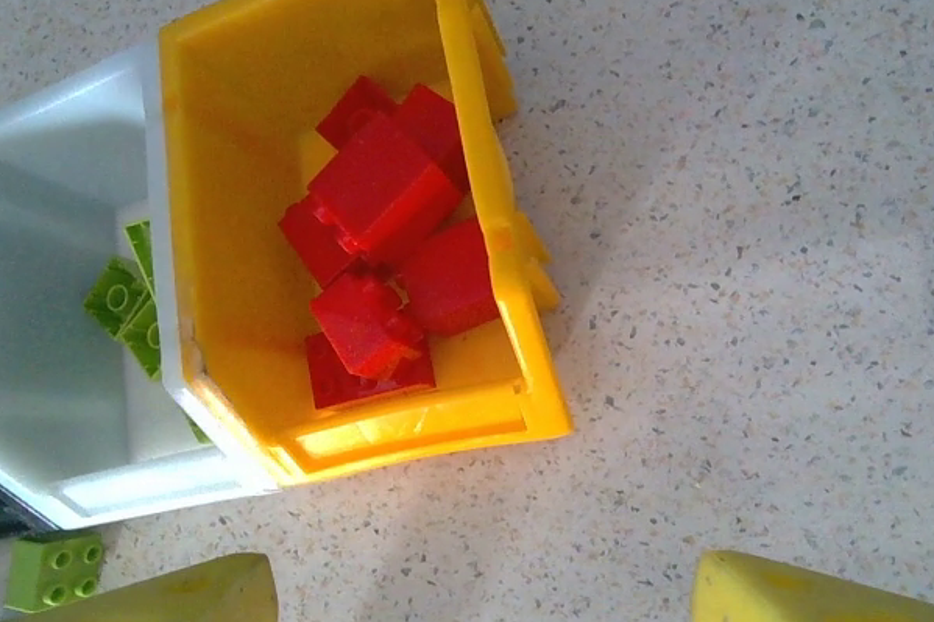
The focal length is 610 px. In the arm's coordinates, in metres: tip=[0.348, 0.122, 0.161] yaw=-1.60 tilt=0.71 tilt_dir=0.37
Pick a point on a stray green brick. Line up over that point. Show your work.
Stray green brick: at (50, 572)
Spot straight below the gripper: (606, 515)
Error right in the picture ≈ -0.256 m
Error up in the picture ≈ -0.029 m
Picture right, in the arm's axes = (cos(yaw), sin(yaw)) = (cos(-1.60), sin(-1.60)) = (-0.029, -1.000)
Picture up, in the arm's axes = (-sin(yaw), cos(yaw)) = (1.000, -0.029)
Move = error right × picture right + error up × picture up = -0.256 × (-0.029, -1.000) + (-0.029) × (1.000, -0.029) = (-0.022, 0.257) m
Target = tip + move = (0.348, 0.122) + (-0.022, 0.257) = (0.326, 0.379) m
Distance to move = √((-0.022)² + 0.257²) = 0.258 m
Lined up already (within 0.02 m)? 0.258 ≥ 0.02, so no
